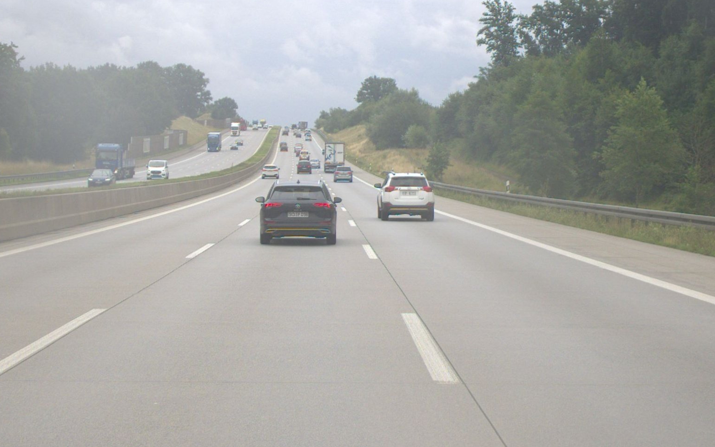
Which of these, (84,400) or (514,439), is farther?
(84,400)

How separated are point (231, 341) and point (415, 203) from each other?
37795 mm

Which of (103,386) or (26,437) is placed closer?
(26,437)

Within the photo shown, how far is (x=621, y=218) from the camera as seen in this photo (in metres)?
49.3

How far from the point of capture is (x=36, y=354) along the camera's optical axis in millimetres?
13655

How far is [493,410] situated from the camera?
35.3 feet

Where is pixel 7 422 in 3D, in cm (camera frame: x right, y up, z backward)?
(-217, -123, -986)

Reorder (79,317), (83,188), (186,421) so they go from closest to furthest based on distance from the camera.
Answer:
(186,421)
(79,317)
(83,188)

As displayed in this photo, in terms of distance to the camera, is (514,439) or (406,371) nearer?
(514,439)

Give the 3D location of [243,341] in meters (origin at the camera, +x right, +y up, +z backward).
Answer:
(-1.07, -1.10, -14.98)

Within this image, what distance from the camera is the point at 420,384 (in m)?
12.0

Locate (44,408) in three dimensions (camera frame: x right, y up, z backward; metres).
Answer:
(-2.08, -1.22, -10.57)

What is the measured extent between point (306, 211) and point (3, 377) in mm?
21220

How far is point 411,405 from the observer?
10905mm

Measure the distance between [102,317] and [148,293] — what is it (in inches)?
133

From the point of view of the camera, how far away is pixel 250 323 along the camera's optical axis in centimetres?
1674

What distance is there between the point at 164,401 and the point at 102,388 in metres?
0.79

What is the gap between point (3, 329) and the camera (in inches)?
623

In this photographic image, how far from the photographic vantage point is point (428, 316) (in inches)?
700

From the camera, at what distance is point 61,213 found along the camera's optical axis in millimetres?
43212

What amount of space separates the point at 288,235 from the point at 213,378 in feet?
69.4

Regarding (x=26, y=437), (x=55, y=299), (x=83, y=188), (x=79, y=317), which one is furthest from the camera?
(x=83, y=188)

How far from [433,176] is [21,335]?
38.1m
